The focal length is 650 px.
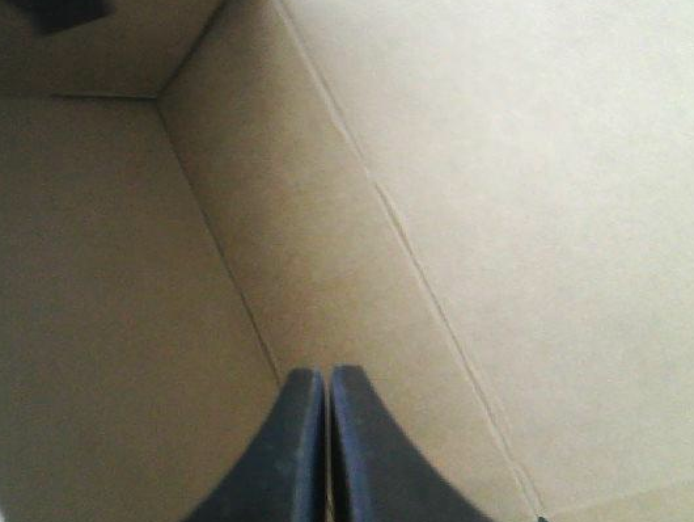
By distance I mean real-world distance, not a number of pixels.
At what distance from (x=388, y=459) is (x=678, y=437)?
22.8 centimetres

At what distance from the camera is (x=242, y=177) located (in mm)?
347

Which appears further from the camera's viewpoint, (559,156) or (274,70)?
(274,70)

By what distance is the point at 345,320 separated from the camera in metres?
0.333

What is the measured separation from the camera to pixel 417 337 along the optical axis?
0.316 metres

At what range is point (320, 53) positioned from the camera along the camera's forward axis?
0.312 metres

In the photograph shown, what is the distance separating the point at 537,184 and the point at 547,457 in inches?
4.79

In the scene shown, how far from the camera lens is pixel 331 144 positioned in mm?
318

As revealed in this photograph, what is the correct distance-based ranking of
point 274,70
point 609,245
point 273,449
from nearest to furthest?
point 273,449, point 609,245, point 274,70

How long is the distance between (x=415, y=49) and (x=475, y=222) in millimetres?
82

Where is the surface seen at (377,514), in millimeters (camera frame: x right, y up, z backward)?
(3, -28, -73)

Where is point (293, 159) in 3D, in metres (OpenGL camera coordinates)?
(-0.027, 0.052, -0.330)

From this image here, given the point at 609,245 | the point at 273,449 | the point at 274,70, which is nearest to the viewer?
the point at 273,449

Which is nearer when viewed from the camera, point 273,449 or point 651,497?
point 273,449

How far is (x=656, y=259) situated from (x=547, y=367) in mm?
65

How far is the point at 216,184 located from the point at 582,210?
0.624 feet

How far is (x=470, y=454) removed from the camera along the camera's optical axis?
31.4 centimetres

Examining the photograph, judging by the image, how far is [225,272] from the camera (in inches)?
14.34

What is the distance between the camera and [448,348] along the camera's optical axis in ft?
1.015

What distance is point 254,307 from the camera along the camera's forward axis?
36.0 centimetres

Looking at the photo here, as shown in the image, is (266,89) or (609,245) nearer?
(609,245)

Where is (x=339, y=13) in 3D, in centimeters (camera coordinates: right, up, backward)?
(-0.3, 11.7, -30.4)

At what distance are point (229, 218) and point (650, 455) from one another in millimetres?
230
